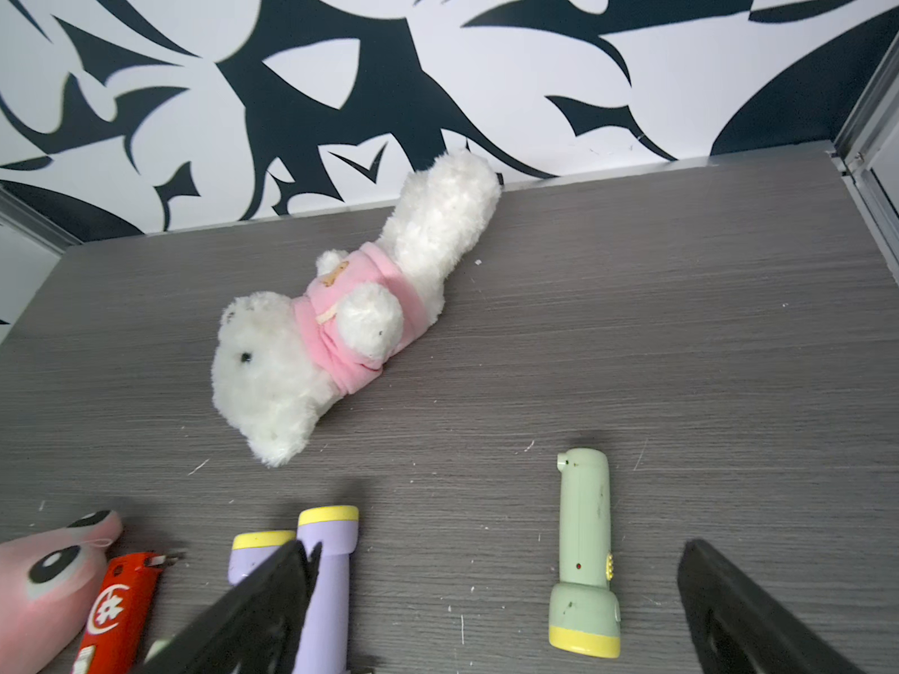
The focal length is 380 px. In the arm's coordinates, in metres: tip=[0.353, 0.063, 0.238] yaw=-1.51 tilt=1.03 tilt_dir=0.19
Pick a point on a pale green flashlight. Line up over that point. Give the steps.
Pale green flashlight: at (585, 611)
Spot straight below the gripper: (567, 580)
Error right in the image ≈ 0.010 m
Error up in the image ≈ -0.017 m
Image right, in the arm's axes = (cos(yaw), sin(yaw)) = (cos(-1.51), sin(-1.51)) = (0.061, -0.998)
Image up, in the arm's axes = (-sin(yaw), cos(yaw)) = (0.998, 0.061)
Move = error right × image right + error up × image up = 0.010 × (0.061, -0.998) + (-0.017) × (0.998, 0.061) = (-0.016, -0.011) m
Goal = tip + move = (0.353, 0.063) + (-0.016, -0.011) = (0.337, 0.052) m
Length of the move = √((-0.016)² + (-0.011)²) = 0.019 m
Lined up before the move (within 0.02 m)? 0.019 < 0.02, so yes
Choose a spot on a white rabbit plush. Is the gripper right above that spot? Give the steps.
White rabbit plush: at (303, 350)
Spot straight below the gripper: (567, 580)
Error right in the image ≈ -0.198 m
Error up in the image ≈ 0.151 m
Image right, in the arm's axes = (cos(yaw), sin(yaw)) = (cos(-1.51), sin(-1.51)) = (0.061, -0.998)
Image up, in the arm's axes = (-sin(yaw), cos(yaw)) = (0.998, 0.061)
Move = error right × image right + error up × image up = -0.198 × (0.061, -0.998) + 0.151 × (0.998, 0.061) = (0.139, 0.207) m
Goal = tip + move = (0.353, 0.063) + (0.139, 0.207) = (0.492, 0.270) m
Length of the move = √(0.139² + 0.207²) = 0.249 m
Lined up (within 0.02 m)? 0.249 ≥ 0.02, so no
